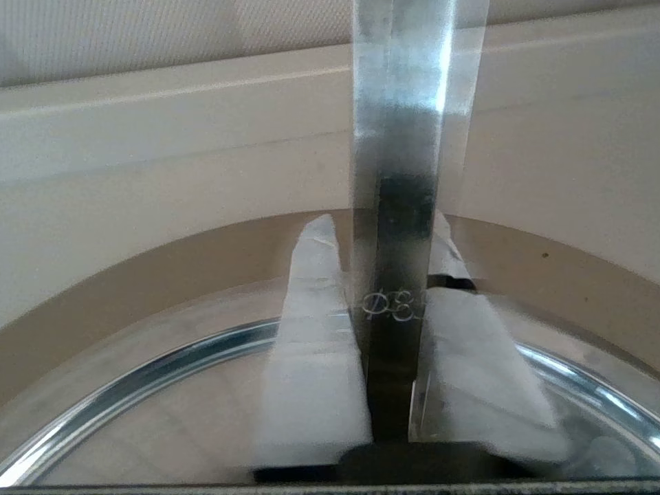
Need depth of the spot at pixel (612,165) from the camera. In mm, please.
approximately 176 mm
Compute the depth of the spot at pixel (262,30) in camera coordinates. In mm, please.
approximately 189 mm
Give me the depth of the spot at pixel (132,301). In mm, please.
approximately 133 mm
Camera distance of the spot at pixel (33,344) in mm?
approximately 125 mm
